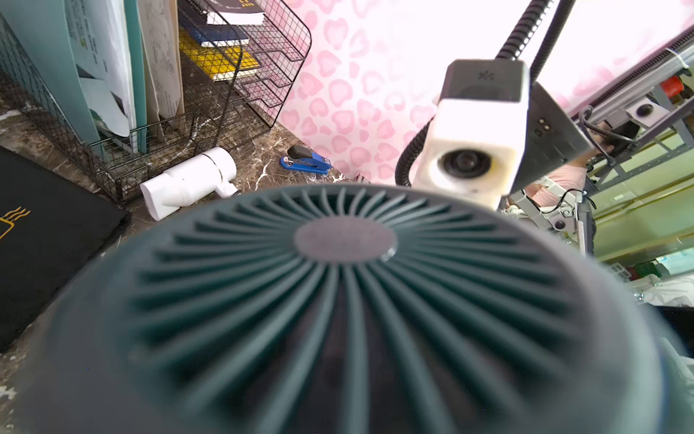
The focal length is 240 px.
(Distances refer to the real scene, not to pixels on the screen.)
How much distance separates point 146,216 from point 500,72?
499mm

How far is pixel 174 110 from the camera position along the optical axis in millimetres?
433

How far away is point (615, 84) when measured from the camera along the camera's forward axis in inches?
20.79

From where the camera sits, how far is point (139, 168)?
428 mm

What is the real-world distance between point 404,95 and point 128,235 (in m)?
0.675

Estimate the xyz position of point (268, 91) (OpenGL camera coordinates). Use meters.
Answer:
(-0.199, 0.332, -0.691)

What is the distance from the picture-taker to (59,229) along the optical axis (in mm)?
333

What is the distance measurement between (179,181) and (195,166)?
0.039 metres

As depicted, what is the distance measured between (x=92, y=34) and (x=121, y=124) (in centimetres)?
11.2

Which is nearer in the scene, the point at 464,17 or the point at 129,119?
the point at 129,119

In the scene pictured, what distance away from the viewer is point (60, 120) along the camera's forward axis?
395 mm

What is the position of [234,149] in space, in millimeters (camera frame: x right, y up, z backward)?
(-247, 148, -578)

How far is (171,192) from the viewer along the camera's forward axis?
0.396m

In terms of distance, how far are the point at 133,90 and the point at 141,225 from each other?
192 mm

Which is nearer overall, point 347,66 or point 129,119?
point 129,119

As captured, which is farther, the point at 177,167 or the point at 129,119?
the point at 177,167

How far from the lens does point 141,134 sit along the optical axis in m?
0.401

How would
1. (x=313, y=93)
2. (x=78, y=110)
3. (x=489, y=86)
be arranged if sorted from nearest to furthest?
(x=489, y=86) < (x=78, y=110) < (x=313, y=93)

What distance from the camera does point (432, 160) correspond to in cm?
11.7

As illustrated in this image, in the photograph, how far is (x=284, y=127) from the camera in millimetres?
729

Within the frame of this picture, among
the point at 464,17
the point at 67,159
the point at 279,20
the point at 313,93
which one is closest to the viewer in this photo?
the point at 67,159

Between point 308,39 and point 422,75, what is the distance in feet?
1.002

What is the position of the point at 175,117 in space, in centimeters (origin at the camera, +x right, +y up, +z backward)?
(-29.7, 16.9, -44.3)
